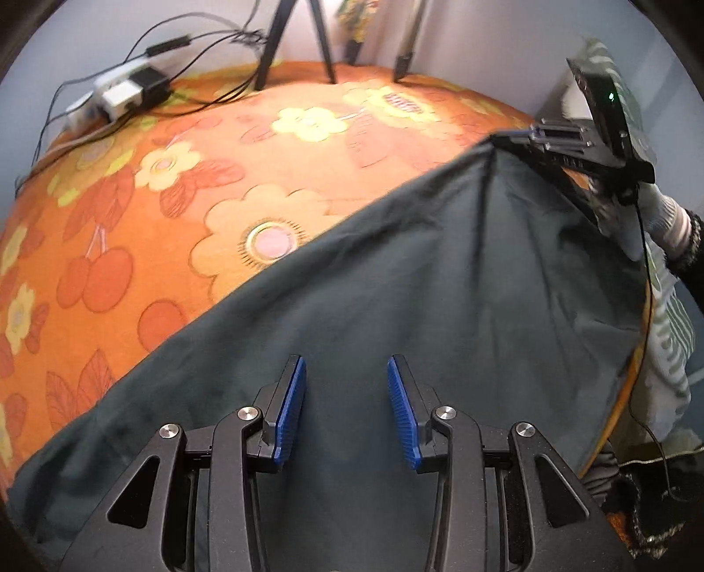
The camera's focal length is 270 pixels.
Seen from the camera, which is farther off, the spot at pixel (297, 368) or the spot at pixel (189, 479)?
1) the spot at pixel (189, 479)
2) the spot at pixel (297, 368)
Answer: 2
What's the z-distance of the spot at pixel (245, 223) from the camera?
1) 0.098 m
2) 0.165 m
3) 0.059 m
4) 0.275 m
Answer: 2
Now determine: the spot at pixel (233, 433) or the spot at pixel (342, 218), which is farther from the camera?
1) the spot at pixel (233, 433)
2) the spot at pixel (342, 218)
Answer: 2
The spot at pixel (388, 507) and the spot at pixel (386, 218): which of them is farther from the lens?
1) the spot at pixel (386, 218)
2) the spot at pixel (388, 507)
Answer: 1
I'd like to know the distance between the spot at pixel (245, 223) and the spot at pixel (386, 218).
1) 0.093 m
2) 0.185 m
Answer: 1
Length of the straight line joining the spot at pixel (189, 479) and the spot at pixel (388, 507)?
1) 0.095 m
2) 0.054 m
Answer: 1
